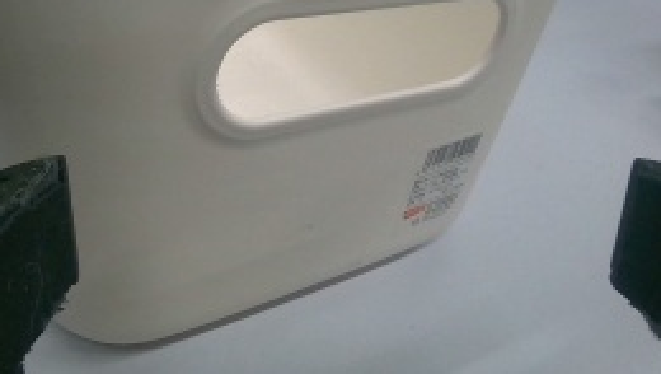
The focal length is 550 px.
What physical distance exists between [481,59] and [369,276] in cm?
9.4

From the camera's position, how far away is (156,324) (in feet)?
0.584

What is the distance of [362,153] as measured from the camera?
0.580ft

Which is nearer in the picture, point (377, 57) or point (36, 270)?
point (36, 270)

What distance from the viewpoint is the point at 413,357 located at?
0.198m

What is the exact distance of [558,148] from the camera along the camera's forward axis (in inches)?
12.59

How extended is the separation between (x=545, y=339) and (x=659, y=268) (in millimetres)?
140

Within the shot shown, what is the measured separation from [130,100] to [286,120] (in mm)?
43

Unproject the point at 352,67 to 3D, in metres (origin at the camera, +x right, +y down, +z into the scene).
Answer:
(0.011, -0.062, 0.284)

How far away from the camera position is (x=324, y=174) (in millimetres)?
174

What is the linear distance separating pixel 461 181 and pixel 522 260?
5.1cm

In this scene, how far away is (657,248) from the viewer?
84 millimetres

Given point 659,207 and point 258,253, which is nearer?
point 659,207

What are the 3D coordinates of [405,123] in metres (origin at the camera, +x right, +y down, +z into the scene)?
(0.024, -0.021, 0.178)

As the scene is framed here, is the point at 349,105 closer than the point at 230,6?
No

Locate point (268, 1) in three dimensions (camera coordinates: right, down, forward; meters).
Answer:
(-0.014, -0.042, 0.123)

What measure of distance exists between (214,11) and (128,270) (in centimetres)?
8.1

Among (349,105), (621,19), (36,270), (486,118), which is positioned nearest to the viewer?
(36,270)

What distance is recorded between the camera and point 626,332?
225mm

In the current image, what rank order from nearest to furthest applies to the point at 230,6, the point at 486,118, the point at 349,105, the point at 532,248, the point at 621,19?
the point at 230,6
the point at 349,105
the point at 486,118
the point at 532,248
the point at 621,19

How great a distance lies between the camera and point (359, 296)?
21.5 cm

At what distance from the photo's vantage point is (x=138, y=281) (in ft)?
0.531
